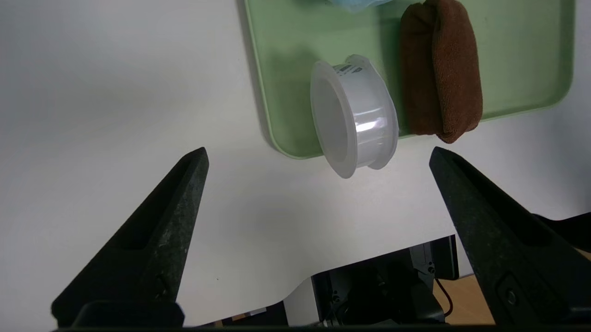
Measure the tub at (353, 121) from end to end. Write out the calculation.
Actual size ≈ 8.8 cm
Opposite edges: (340, 64), (368, 167)
Size in pixels = √((368 − 340)² + (167 − 64)²) = 107 px
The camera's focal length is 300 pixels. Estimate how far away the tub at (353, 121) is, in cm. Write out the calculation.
Distance = focal length × actual size / size in pixels = 300 × 8.8 / 107 = 24.7 cm
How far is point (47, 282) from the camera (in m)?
0.300
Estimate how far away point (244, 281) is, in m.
0.341
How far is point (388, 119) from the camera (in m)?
0.232
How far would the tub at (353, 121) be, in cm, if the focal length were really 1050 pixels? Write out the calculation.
Distance = focal length × actual size / size in pixels = 1050 × 8.8 / 107 = 86.4 cm
